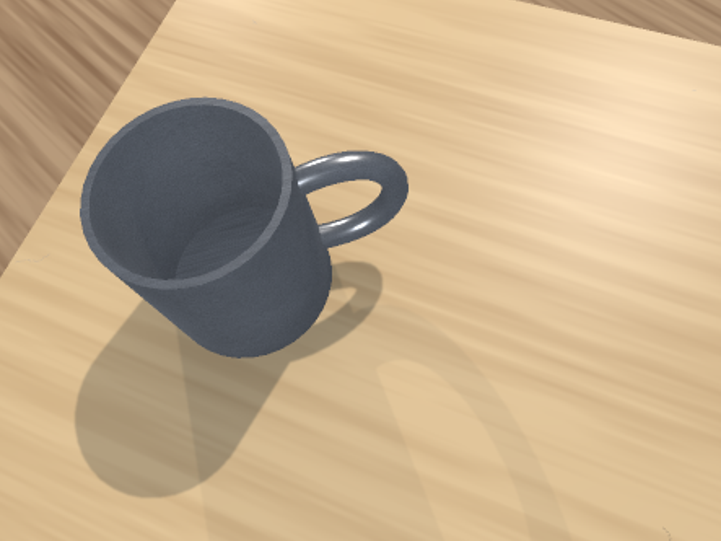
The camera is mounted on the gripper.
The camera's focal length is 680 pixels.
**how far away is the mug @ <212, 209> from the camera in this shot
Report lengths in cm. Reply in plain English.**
It's about 29 cm away.

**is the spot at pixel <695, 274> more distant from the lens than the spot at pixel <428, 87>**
No.

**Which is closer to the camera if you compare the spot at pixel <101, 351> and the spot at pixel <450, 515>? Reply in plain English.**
The spot at pixel <450, 515>, by the look of it.

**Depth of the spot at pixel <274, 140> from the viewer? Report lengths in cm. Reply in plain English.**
Estimated at 22 cm.

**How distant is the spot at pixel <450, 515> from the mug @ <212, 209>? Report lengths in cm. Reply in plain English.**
That's roughly 15 cm.

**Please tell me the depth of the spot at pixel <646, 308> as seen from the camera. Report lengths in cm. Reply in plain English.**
It's roughly 26 cm from the lens.

